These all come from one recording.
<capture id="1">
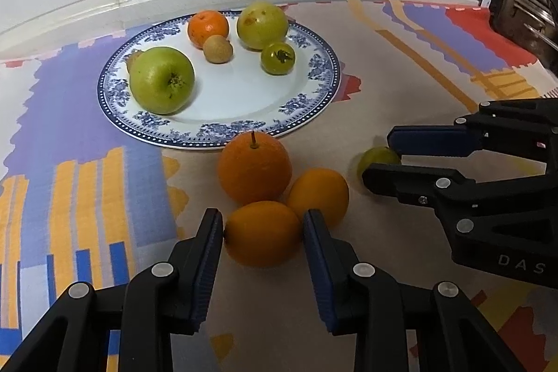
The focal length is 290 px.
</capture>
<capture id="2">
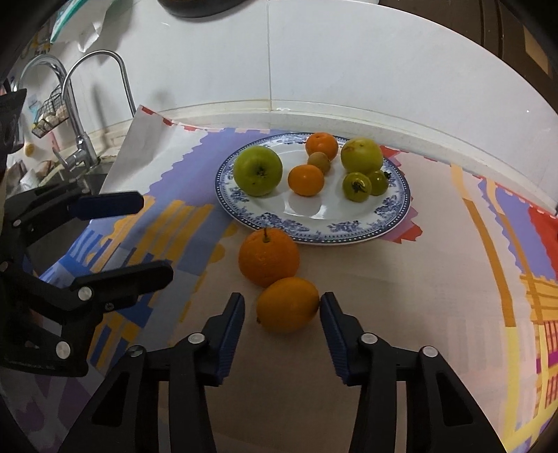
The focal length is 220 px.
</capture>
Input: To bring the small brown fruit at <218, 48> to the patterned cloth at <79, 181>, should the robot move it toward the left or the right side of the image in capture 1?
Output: left
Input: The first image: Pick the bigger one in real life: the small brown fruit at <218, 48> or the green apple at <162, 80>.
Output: green apple
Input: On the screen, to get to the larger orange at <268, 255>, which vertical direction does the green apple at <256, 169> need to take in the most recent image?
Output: down
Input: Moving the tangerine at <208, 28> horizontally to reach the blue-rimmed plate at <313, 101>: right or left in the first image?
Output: right
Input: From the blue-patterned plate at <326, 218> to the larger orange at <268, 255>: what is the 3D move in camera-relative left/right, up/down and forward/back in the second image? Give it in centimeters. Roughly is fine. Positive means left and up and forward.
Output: (+5, -3, -6)
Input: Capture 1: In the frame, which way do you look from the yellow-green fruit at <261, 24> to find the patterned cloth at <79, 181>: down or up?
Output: down
